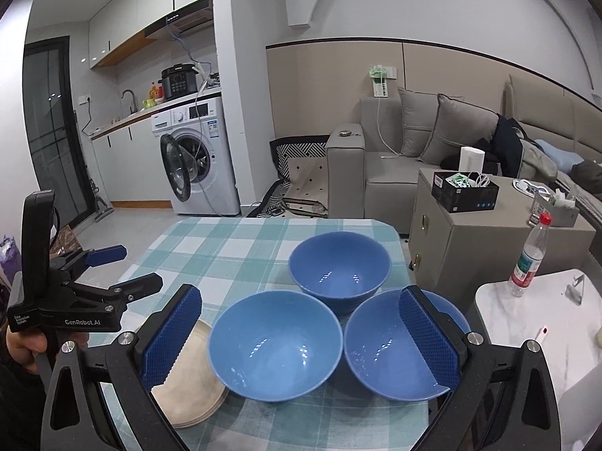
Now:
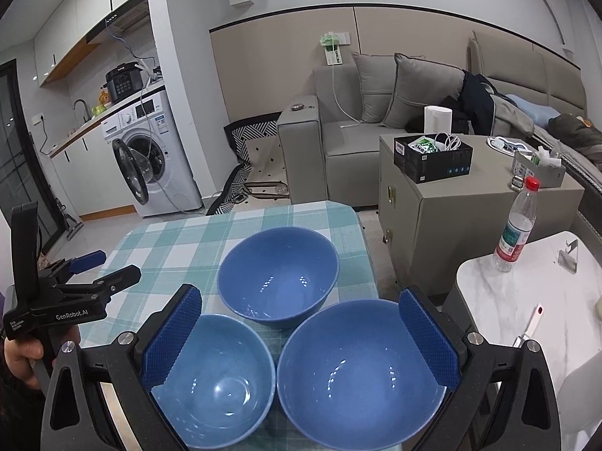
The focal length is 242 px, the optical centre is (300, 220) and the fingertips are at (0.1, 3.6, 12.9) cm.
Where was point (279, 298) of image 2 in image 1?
[333, 290]
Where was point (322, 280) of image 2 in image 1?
[371, 280]
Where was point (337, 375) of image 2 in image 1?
[380, 354]
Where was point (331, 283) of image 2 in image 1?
[379, 283]
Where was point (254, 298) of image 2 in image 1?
[312, 287]
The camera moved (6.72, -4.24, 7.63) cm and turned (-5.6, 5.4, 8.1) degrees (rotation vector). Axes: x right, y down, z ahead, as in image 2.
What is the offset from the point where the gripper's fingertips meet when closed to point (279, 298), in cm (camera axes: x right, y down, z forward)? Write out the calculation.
Match in image 1: (333, 290)
Lens distortion: too large to triangulate
Depth ≈ 36.2 cm
Right of the camera ≈ -3.2 cm
Down from the camera ≈ 12.2 cm
Offset = (right, down, depth) − fingertips = (-3.2, 12.2, 36.2) − (0.1, 3.6, 12.9) = (-3.3, 8.6, 23.3) cm
Between the fingers? no
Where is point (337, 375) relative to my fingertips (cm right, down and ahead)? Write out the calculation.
Match in image 1: (380, 354)
Lens distortion: too large to triangulate
Depth ≈ 24.4 cm
Right of the camera ≈ 4.5 cm
Down from the camera ≈ 18.7 cm
Offset = (right, down, depth) − fingertips = (4.5, 18.7, 24.4) − (0.1, 3.6, 12.9) = (4.4, 15.1, 11.5) cm
Between the fingers? no
